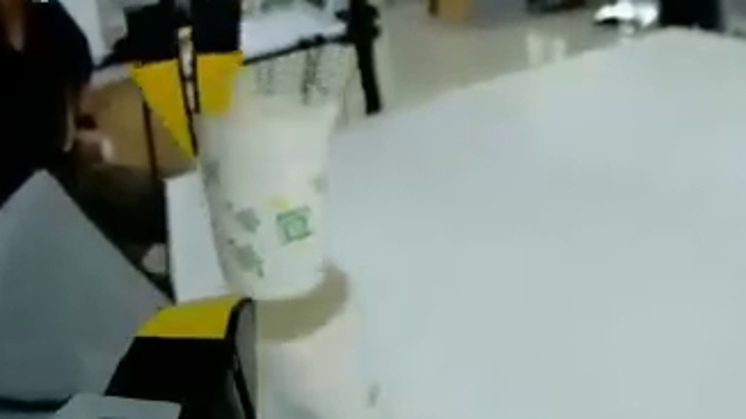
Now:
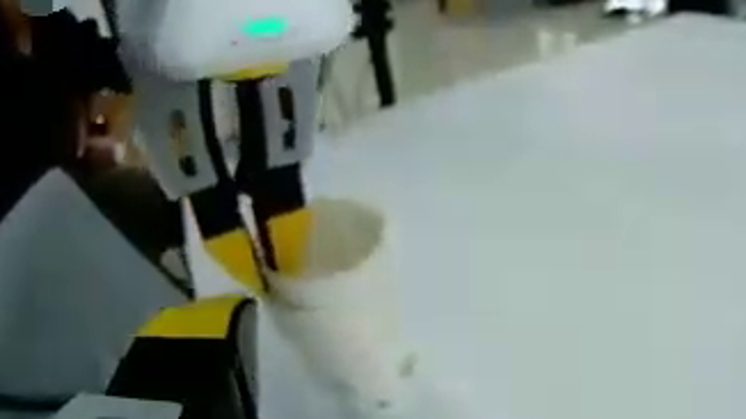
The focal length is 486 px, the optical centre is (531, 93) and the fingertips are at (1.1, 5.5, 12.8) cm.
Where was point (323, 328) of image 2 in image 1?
[290, 356]
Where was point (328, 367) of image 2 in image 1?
[294, 394]
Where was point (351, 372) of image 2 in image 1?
[317, 401]
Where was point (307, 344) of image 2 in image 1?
[274, 369]
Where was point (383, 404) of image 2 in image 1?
out of view
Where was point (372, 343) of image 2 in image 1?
[343, 368]
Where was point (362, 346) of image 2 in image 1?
[328, 378]
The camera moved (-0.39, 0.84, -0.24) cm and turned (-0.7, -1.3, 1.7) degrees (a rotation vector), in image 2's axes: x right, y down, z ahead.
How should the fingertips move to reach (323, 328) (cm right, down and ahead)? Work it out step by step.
Same point in image 1: (290, 356)
Lens distortion: too large to triangulate
Depth by eye: about 19.6 cm
Right of the camera: about -9.9 cm
Down from the camera: about 11.2 cm
Offset = (right, down, depth) - fingertips = (-9.9, 11.2, 19.6) - (1.1, 5.5, 12.8) = (-11.0, 5.7, 6.8) cm
Would the fingertips close on that exact spot? no
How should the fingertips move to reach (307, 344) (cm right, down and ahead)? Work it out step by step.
Same point in image 1: (274, 369)
Lens distortion: too large to triangulate
Depth by eye: about 20.0 cm
Right of the camera: about -11.2 cm
Down from the camera: about 12.5 cm
Offset = (right, down, depth) - fingertips = (-11.2, 12.5, 20.0) - (1.1, 5.5, 12.8) = (-12.3, 7.0, 7.2) cm
Would the fingertips close on that exact spot? no
